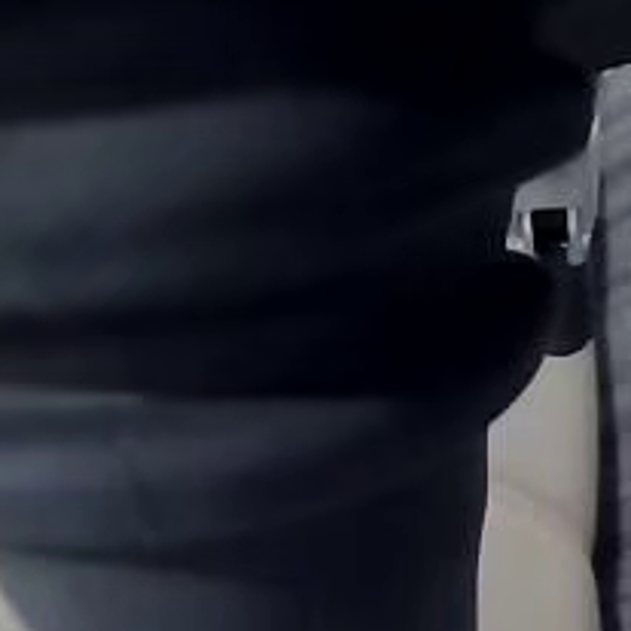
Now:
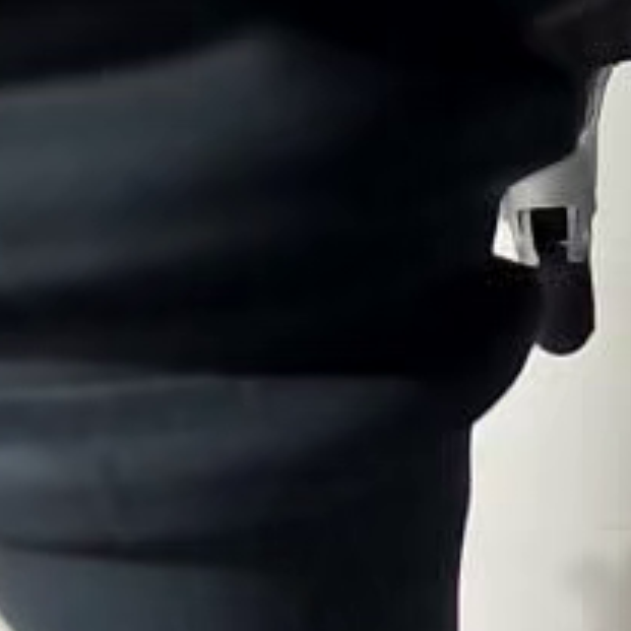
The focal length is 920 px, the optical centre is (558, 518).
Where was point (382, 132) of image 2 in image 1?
on the gripper
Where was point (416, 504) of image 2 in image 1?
on the gripper
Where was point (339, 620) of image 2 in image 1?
on the gripper
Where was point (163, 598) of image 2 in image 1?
on the gripper
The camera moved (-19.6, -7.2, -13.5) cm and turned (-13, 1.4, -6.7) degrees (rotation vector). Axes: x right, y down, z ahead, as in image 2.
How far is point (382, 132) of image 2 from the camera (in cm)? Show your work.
Match in image 1: it moves with the camera, so can't triangulate
Estimated depth ~ 4.9 cm
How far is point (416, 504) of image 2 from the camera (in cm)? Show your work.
Match in image 1: it moves with the camera, so can't triangulate
Estimated depth ~ 6.4 cm
